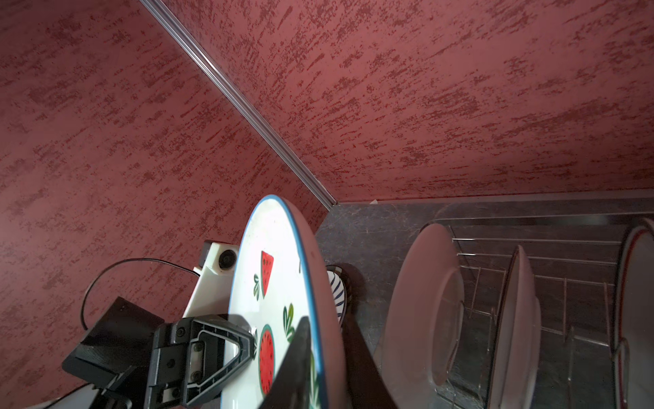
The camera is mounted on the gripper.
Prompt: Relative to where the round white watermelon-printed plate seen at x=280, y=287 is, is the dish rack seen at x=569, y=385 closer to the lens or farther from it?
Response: farther

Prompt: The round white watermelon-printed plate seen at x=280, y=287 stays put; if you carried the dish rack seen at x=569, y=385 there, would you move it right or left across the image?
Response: left

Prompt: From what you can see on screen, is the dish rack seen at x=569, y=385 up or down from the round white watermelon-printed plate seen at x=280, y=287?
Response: down

